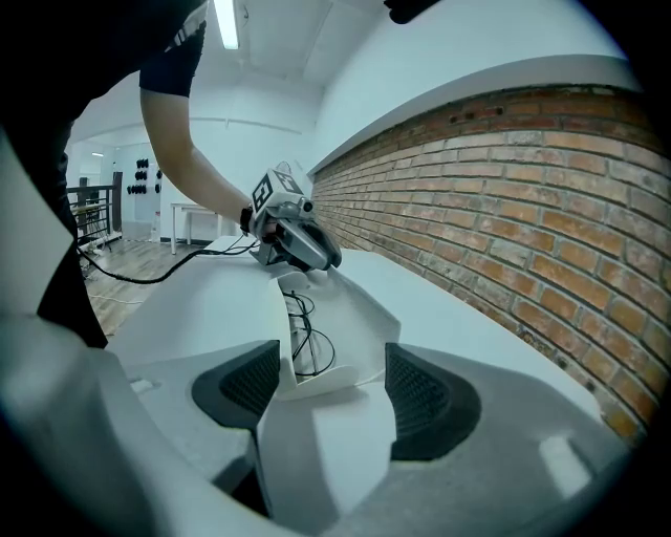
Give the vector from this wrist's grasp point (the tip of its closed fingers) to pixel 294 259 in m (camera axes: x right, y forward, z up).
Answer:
(-0.063, 0.157, 0.069)

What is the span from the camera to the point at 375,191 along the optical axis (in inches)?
34.58

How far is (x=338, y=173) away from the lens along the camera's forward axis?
4.726ft

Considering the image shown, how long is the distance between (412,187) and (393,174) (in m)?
0.174

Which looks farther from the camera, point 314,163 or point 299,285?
point 314,163

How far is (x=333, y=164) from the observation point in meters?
1.570

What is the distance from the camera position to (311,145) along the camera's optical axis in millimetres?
2160

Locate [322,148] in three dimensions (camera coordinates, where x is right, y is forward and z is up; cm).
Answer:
(-14.6, 154.4, 136.7)

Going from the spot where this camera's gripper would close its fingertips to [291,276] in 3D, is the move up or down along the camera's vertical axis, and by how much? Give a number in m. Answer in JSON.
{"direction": "up", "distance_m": 0.042}

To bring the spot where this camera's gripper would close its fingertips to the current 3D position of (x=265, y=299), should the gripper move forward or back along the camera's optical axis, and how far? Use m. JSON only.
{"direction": "forward", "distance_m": 0.099}

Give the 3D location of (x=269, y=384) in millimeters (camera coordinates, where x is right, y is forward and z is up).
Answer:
(-37, 74, -66)

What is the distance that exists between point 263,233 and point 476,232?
56.7 cm

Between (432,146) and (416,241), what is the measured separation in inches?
16.60

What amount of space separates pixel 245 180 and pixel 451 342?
9.314ft

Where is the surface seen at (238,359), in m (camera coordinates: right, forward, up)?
(-0.043, 0.058, -0.040)

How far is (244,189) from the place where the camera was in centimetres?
211.2

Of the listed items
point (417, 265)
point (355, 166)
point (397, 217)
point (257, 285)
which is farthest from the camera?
point (355, 166)

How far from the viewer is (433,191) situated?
526mm

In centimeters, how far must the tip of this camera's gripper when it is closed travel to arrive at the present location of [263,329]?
8.8

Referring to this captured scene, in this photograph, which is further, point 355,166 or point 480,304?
point 355,166

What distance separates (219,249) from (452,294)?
68.6 centimetres

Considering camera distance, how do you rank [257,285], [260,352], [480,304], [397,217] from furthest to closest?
[397,217] > [480,304] > [257,285] > [260,352]

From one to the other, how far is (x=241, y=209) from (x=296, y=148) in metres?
2.661

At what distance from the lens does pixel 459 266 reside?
17.16 inches

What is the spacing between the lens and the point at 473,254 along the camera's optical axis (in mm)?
395

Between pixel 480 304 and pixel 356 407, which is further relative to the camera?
pixel 480 304

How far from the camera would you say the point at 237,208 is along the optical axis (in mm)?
266
